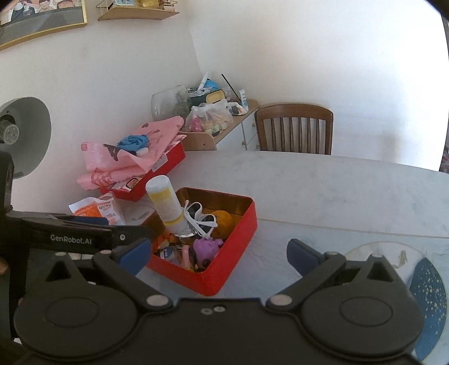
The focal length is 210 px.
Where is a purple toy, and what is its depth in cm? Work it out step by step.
Location: (204, 248)
Edge pixels: (193, 264), (211, 239)
Size in the image = √((211 − 193)² + (264 − 239)²) = 31 px
True size ≈ 5.0 cm
Distance = focal length × true size / size in the image = 210 × 5.0 / 31 = 33.9 cm
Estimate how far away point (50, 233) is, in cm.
11.4
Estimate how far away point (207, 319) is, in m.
0.049
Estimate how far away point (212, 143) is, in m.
0.767
